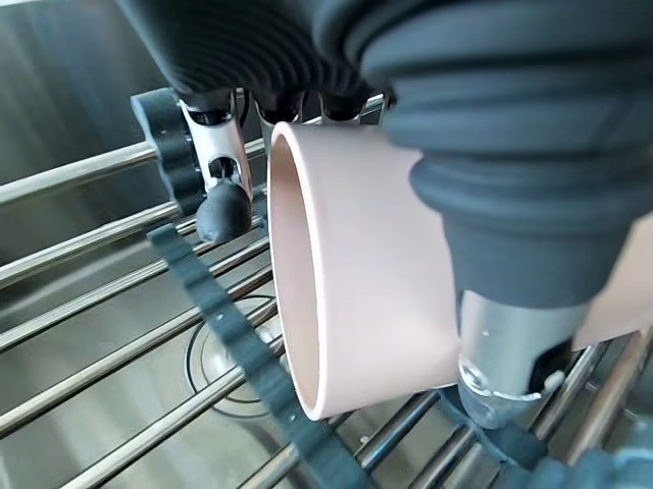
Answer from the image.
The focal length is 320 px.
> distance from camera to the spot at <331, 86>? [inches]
About 3.4 inches
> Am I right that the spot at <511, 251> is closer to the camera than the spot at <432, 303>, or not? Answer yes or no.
Yes
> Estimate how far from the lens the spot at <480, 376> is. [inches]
About 3.0 inches
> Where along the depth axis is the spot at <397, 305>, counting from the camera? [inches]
About 3.1 inches
